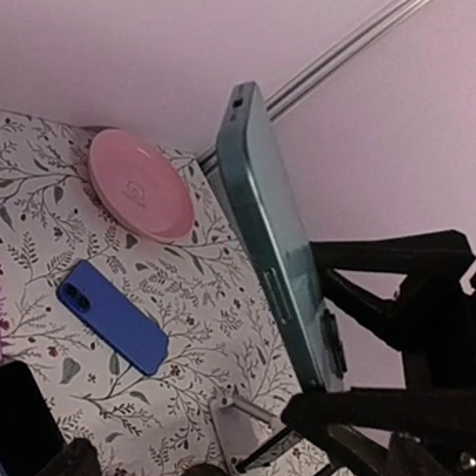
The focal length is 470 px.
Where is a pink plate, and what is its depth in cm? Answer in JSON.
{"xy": [141, 187], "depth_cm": 69.6}
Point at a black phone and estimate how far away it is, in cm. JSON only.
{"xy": [6, 403], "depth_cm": 34.2}
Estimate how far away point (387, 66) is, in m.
0.766
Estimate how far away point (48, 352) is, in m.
0.423
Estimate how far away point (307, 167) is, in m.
0.842
